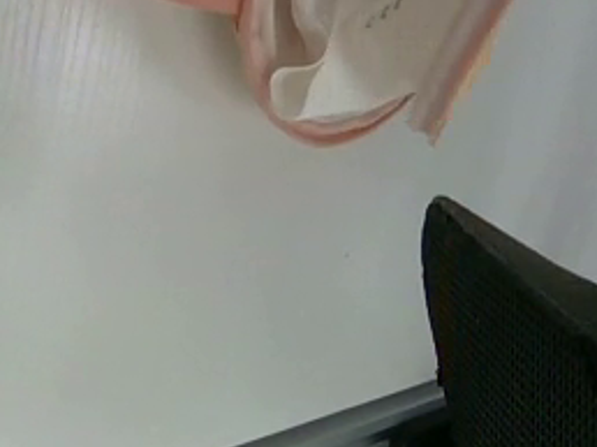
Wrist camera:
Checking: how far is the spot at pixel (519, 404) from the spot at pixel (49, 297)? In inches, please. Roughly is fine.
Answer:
9 in
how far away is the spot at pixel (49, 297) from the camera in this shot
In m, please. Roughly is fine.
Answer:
0.32 m
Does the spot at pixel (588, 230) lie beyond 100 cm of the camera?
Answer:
nope
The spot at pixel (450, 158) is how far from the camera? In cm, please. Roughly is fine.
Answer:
51 cm
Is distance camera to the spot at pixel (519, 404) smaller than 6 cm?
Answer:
nope
